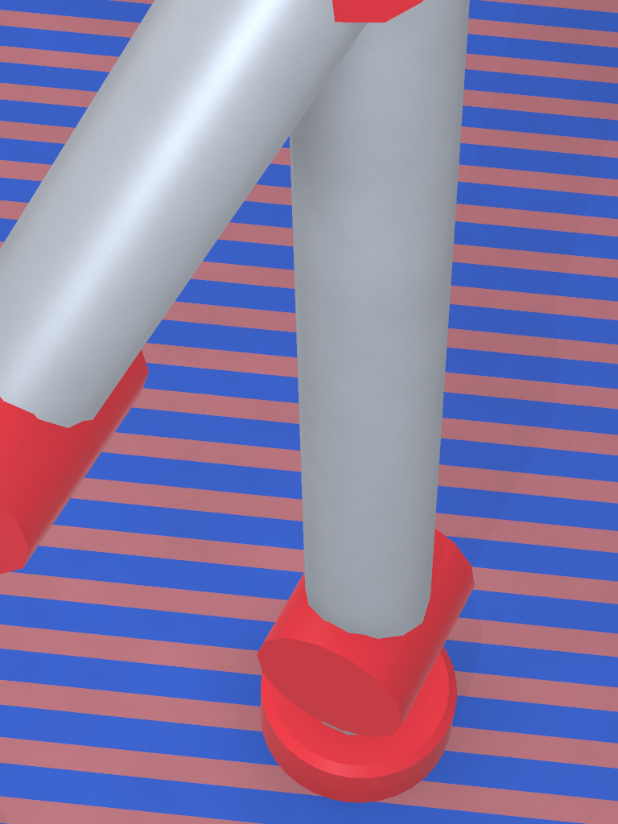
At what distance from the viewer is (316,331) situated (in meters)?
0.659

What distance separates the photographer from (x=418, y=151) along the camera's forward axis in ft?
1.911

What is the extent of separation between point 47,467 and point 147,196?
9.4 cm

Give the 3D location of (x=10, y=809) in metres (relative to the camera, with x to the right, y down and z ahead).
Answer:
(-0.134, 0.178, 0.899)

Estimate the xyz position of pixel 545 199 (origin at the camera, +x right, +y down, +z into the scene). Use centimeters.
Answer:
(13.1, -11.8, 110.9)

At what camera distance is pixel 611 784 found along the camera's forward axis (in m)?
0.915

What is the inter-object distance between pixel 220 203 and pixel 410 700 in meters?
0.329

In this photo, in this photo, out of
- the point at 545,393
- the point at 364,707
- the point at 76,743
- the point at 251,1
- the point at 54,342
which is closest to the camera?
the point at 251,1

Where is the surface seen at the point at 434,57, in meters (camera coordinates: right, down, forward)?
(0.035, -0.098, 0.554)

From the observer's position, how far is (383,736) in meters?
0.886

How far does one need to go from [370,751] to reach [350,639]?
3.71 inches

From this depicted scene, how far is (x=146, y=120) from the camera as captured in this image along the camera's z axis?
54.1 cm

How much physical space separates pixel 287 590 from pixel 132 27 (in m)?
0.384

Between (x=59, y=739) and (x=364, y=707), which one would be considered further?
(x=59, y=739)

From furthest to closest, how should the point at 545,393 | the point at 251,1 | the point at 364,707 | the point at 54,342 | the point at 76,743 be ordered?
the point at 545,393
the point at 76,743
the point at 364,707
the point at 54,342
the point at 251,1

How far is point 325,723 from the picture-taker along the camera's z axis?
887mm

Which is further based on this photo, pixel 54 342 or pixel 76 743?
pixel 76 743

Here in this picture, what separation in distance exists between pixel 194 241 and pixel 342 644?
28.5cm

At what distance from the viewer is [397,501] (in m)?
0.733

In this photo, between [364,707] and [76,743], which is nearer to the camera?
[364,707]

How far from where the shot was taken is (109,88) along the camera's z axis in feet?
1.813

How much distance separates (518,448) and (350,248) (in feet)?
1.372

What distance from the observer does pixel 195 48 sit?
52.9 centimetres
